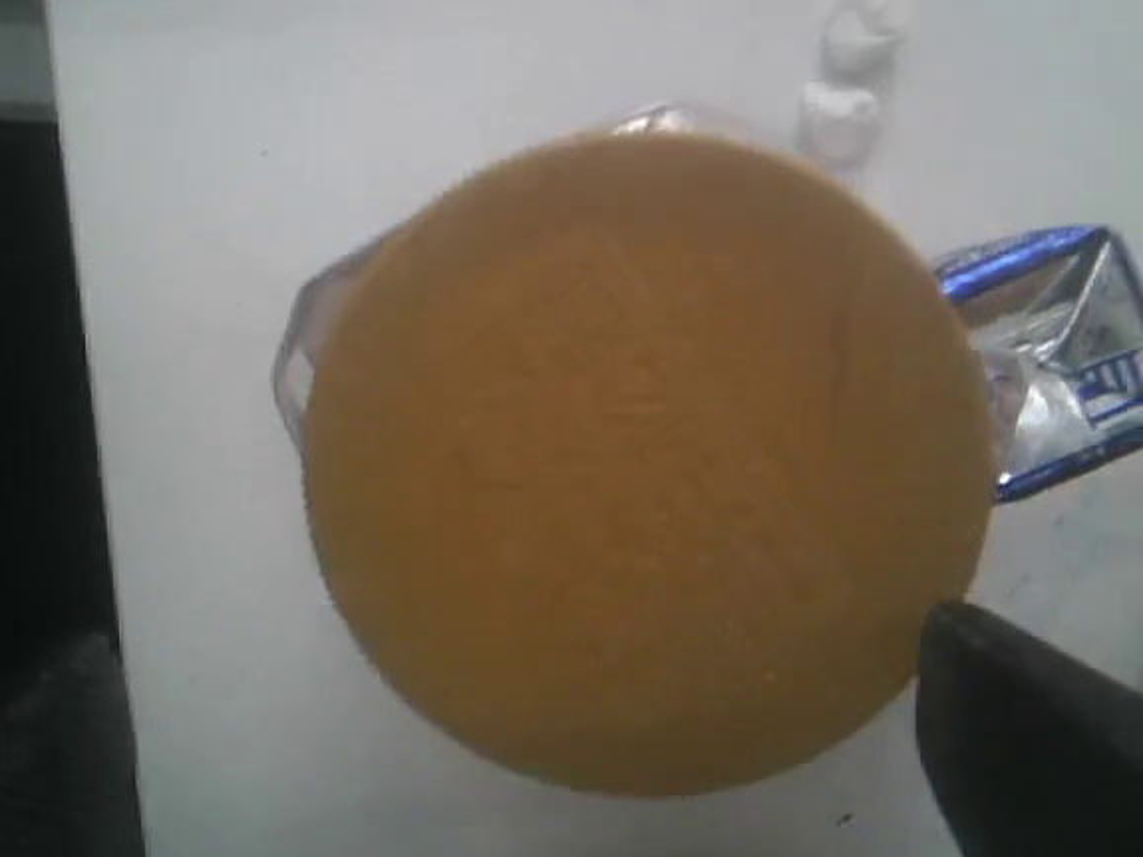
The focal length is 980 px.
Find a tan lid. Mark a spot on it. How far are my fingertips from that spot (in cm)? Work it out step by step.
Where the fingertips would meet: at (517, 708), depth ≈ 12.0 cm
Tan lid: at (651, 446), depth ≈ 13.5 cm
Ahead = object depth - fingertip depth = 13.5 - 12.0 = 1.5 cm
Right of the fingertips ≈ 1.9 cm
Down from the fingertips ≈ -3.2 cm
Distance = √(ahead² + right² + down²) = √(1.5² + 1.9² + (-3.2)²) = 4.0 cm
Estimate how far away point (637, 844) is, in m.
0.30
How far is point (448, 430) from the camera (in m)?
0.14
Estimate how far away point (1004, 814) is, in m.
0.10
